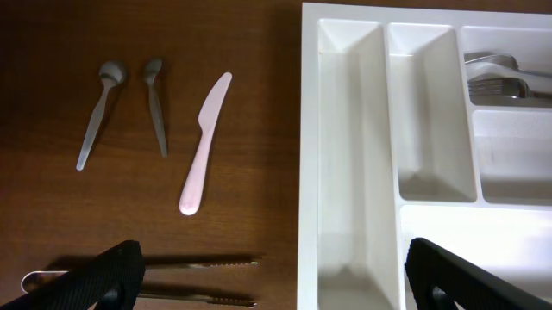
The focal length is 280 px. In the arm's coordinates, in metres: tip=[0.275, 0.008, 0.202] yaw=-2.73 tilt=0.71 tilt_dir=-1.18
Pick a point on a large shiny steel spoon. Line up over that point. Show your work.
Large shiny steel spoon: at (112, 70)
Going straight down, the gripper lands at: (271, 237)
Error right in the image: about -0.193 m
Error up in the image: about 0.189 m
Image right, in the arm's axes = (cos(yaw), sin(yaw)) = (cos(-2.73), sin(-2.73)) = (-0.916, -0.400)
Image up, in the arm's axes = (-sin(yaw), cos(yaw)) = (0.400, -0.916)
Move = error right * image right + error up * image up = -0.193 * (-0.916, -0.400) + 0.189 * (0.400, -0.916) = (0.252, -0.096) m
New position = tip + move = (0.275, 0.008) + (0.252, -0.096) = (0.527, -0.088) m
Length of the move = sqrt(0.252^2 + (-0.096)^2) = 0.270 m
Lined up before moving (within 0.02 m)? 0.270 >= 0.02, so no
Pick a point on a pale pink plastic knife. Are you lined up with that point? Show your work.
Pale pink plastic knife: at (191, 198)
Going straight down, the gripper lands at: (271, 237)
Error right in the image: about -0.087 m
Error up in the image: about 0.039 m
Image right, in the arm's axes = (cos(yaw), sin(yaw)) = (cos(-2.73), sin(-2.73)) = (-0.916, -0.400)
Image up, in the arm's axes = (-sin(yaw), cos(yaw)) = (0.400, -0.916)
Move = error right * image right + error up * image up = -0.087 * (-0.916, -0.400) + 0.039 * (0.400, -0.916) = (0.095, -0.001) m
New position = tip + move = (0.275, 0.008) + (0.095, -0.001) = (0.370, 0.007) m
Length of the move = sqrt(0.095^2 + (-0.001)^2) = 0.095 m
Lined up (within 0.02 m)? 0.095 >= 0.02, so no
